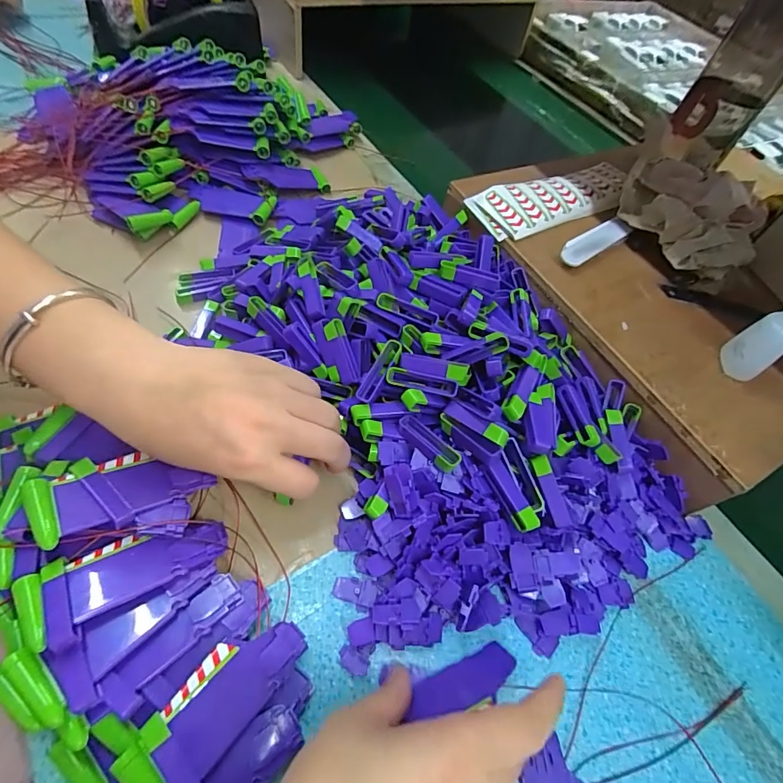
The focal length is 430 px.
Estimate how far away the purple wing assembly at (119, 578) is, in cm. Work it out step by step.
Edge pixels: (19, 627), (224, 529)
True span ~ 12.0 cm
Span in the image = sqrt((224 - 19)**2 + (627 - 529)**2) = 227 px
Distance = focal length * true span / span in the image = 430 * 12.0 / 227 = 22.7 cm
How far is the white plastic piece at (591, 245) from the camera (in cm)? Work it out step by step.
Edge pixels: (561, 261), (626, 224)
True span ~ 6.8 cm
Span in the image = sqrt((626 - 561)**2 + (261 - 224)**2) = 75 px
Distance = focal length * true span / span in the image = 430 * 6.8 / 75 = 39.0 cm
